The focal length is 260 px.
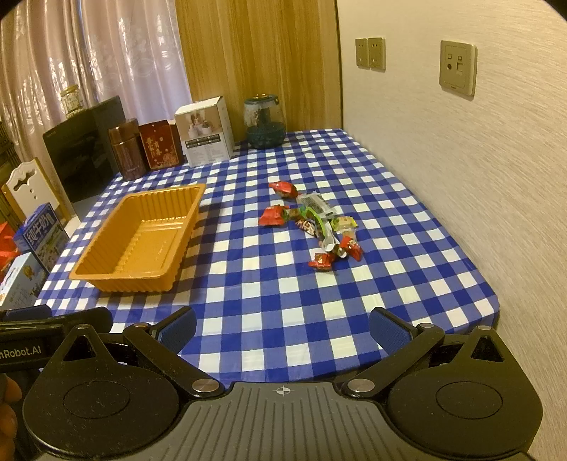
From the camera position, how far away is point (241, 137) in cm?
86.3

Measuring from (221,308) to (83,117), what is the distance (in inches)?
38.91

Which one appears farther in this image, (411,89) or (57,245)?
(57,245)

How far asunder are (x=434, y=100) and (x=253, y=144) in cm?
55.9

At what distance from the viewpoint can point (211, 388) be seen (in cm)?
5.6

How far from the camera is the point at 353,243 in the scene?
40.1 centimetres

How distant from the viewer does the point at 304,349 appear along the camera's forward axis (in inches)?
11.82

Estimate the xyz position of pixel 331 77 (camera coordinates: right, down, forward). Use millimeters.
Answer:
(168, -569, 760)

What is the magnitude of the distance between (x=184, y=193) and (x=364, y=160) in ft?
1.53

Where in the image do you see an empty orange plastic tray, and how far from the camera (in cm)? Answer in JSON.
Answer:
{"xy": [106, 248], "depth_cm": 44.4}

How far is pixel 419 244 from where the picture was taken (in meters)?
0.41

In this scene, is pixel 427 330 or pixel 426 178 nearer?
pixel 427 330

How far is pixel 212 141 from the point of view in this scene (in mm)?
719

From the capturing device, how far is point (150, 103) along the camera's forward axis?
4.630 feet

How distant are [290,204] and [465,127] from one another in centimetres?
37.1

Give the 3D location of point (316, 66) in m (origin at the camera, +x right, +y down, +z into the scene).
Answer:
(0.114, -0.593, 0.729)

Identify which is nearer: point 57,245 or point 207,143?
point 207,143

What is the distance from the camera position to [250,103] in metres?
0.70
